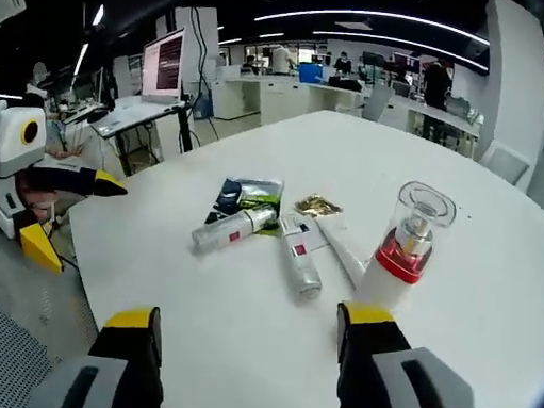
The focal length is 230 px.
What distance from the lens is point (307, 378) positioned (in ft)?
0.538

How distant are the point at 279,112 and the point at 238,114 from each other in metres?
1.170

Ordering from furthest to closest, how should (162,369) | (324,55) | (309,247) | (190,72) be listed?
(324,55), (190,72), (309,247), (162,369)

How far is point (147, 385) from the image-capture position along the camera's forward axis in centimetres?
5.2

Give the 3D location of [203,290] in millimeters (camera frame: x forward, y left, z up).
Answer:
(247, 80, -104)

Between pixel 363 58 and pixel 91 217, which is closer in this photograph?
pixel 91 217

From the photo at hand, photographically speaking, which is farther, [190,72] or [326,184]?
[190,72]

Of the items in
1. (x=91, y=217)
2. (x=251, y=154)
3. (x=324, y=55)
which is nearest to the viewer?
(x=91, y=217)

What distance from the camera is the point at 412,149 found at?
0.678 meters

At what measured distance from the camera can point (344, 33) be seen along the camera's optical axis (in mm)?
4485

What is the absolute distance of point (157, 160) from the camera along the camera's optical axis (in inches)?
76.59

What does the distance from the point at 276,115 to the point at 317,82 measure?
0.725 metres

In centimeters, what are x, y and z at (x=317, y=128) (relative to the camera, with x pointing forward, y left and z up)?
(80.0, -17.5, 28.2)

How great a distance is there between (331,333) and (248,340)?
8.7cm

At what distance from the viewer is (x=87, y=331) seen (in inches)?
6.56

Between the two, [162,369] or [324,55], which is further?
[324,55]

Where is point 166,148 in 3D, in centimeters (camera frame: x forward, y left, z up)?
(194.2, 99.6, 53.9)

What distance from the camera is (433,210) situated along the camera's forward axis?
0.106 metres

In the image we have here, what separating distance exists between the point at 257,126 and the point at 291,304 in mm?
3278

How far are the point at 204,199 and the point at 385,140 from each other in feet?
2.228

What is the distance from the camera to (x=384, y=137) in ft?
2.488

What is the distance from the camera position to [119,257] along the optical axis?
0.277 meters

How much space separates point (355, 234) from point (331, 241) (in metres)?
0.048
